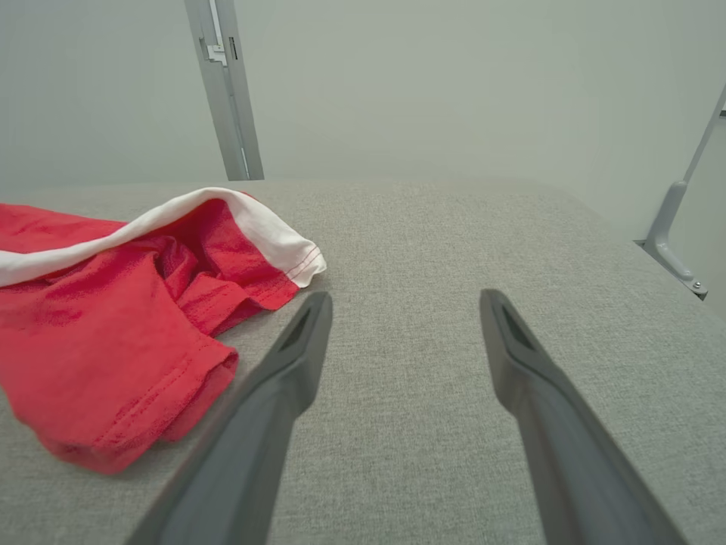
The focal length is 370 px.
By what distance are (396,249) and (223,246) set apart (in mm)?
137

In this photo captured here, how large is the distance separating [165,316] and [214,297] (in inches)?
1.28

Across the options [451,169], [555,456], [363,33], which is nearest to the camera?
[555,456]

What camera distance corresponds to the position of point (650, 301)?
10.82 inches

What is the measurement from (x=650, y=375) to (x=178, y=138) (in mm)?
770

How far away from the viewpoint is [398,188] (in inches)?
17.06

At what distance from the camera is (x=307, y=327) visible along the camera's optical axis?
9.7 cm

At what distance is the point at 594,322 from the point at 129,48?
763 mm

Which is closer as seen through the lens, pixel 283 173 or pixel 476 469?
pixel 476 469

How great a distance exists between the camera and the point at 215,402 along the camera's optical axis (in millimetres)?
196

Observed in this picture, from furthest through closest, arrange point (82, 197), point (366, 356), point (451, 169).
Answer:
point (451, 169)
point (82, 197)
point (366, 356)

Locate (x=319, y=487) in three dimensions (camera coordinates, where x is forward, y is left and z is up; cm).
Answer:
(17.3, 2.0, -9.9)

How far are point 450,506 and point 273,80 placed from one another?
693 mm

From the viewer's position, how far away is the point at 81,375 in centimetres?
17.4

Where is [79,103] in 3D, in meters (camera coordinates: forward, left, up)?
(0.653, 0.484, 0.289)

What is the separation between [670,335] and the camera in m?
0.247

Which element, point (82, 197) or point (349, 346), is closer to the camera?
point (349, 346)

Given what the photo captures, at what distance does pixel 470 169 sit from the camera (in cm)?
77.9

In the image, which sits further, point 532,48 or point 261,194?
point 532,48

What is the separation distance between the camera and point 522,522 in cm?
16.0

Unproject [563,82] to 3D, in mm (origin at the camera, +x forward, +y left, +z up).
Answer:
(688, -389, 371)

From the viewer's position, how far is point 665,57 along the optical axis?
669 millimetres

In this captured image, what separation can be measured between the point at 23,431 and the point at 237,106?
622 mm
